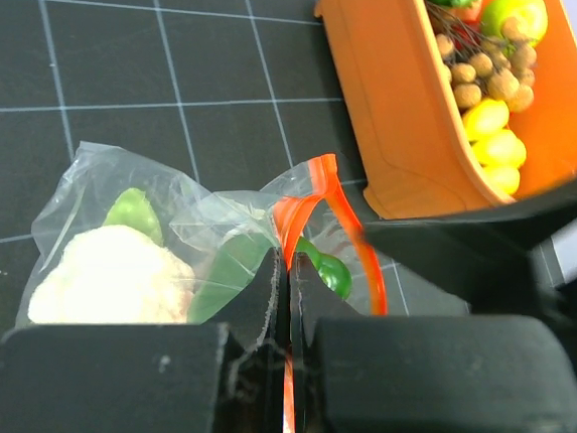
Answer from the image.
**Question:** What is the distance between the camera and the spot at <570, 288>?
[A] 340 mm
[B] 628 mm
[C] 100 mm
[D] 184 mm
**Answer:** D

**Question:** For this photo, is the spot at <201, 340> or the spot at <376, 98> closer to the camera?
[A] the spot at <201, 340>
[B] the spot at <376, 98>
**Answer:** A

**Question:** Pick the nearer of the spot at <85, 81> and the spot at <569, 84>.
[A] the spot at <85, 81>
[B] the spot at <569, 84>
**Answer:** A

